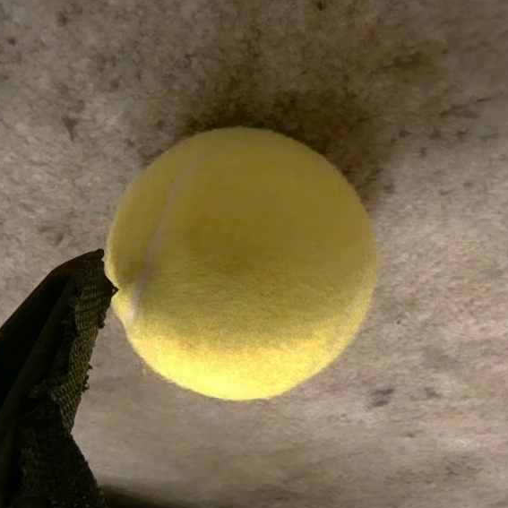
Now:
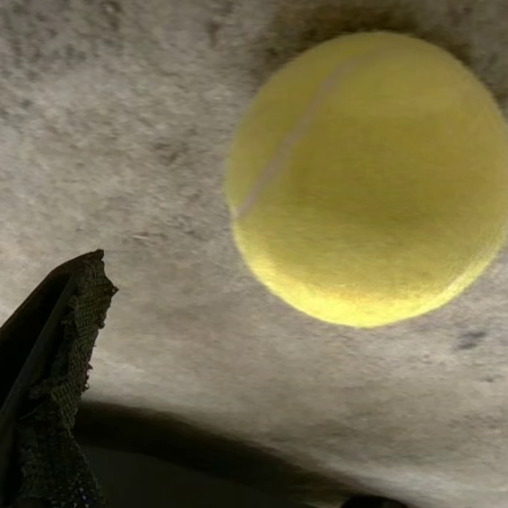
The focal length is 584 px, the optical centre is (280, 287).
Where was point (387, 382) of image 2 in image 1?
[314, 442]
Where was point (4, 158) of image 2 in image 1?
out of view
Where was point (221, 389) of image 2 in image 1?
[155, 459]
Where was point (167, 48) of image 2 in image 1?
[32, 141]
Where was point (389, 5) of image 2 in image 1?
[223, 99]
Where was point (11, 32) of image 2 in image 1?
out of view
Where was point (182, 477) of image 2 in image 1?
out of view
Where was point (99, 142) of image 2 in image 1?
out of view
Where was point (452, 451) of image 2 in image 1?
out of view
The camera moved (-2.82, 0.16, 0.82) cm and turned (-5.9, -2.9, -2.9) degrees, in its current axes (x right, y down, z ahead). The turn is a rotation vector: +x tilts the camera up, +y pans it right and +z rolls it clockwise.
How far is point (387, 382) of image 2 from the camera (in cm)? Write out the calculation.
Match in image 1: (314, 442)
Lens distortion: small
With the camera's turn undone = (314, 442) rotated by (5.9, 2.9, 2.9) degrees = (336, 382)
Parallax in x = 336 - 387 = -51 px
Pixels from centre = 336 - 280 = 56 px
Depth = (focal length * move right - pixels from centre * move ahead) / parallax = (584 * (-2.82) - 56 * 0.82) / (-51) = (-1646.88 - 45.92) / (-51) = -1692.8 / (-51) = 33.2 cm
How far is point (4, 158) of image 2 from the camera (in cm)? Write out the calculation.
Match in image 1: out of view, so can't triangulate
Estimated depth ~ 19.7 cm
